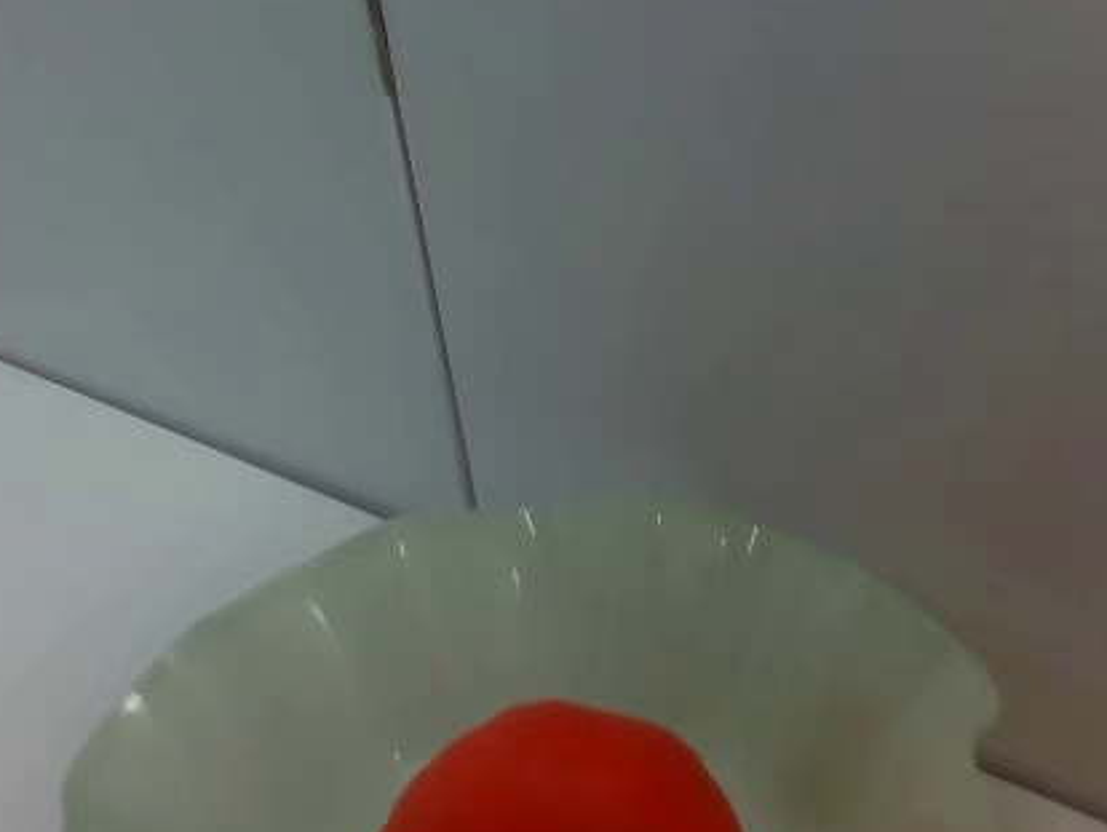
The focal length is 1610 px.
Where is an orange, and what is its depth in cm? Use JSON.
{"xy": [549, 814], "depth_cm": 34.0}
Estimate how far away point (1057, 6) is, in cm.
32.9
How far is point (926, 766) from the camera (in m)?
0.36
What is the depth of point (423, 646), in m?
0.45
